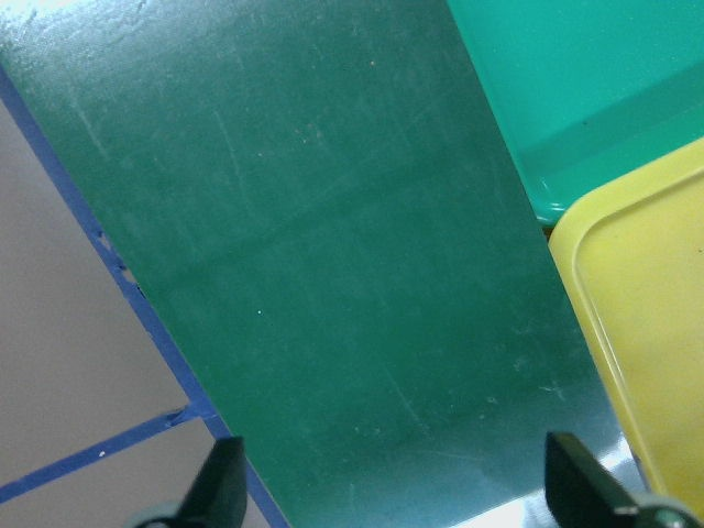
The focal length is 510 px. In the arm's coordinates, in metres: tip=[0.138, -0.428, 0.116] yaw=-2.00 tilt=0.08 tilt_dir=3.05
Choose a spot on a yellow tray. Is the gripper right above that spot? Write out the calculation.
Yellow tray: pixel (627, 246)
Where the gripper would land: (379, 379)
Gap right in the picture ≈ 0.137 m
Gap up in the picture ≈ 0.043 m
Picture right, in the arm's axes = (cos(yaw), sin(yaw)) = (cos(-2.00), sin(-2.00)) = (-0.416, -0.909)
Picture up, in the arm's axes = (-sin(yaw), cos(yaw)) = (0.909, -0.416)
Move = gap right × picture right + gap up × picture up = 0.137 × (-0.416, -0.909) + 0.043 × (0.909, -0.416) = (-0.018, -0.142) m
New position = tip + move = (0.138, -0.428) + (-0.018, -0.142) = (0.120, -0.570) m
Distance to move = √((-0.018)² + (-0.142)²) = 0.143 m
Lined up (within 0.02 m)? 0.143 ≥ 0.02, so no
